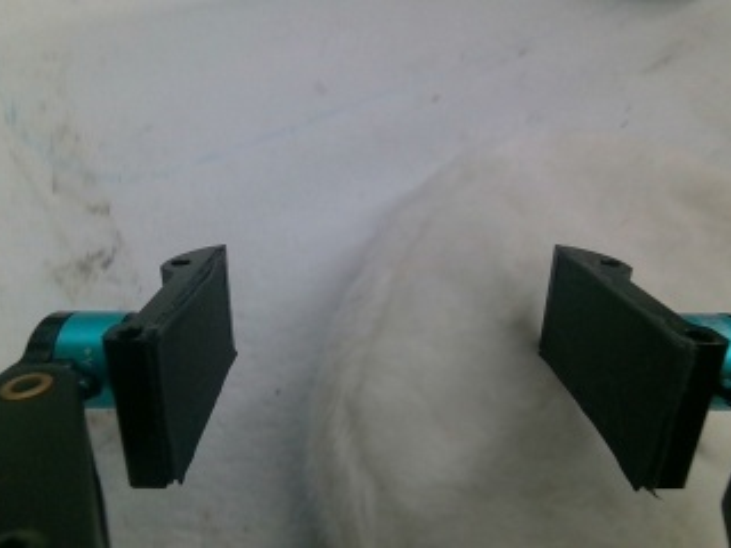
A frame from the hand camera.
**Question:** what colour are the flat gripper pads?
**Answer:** The gripper pads are black.

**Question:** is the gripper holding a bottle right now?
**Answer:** No, there's no bottle in the gripper.

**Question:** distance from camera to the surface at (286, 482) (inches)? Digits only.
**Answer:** 4.0

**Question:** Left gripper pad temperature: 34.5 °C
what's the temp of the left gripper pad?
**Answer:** The left gripper pad is at 34.5 °C.

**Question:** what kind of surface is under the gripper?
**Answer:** A whitish surface with dark smudges

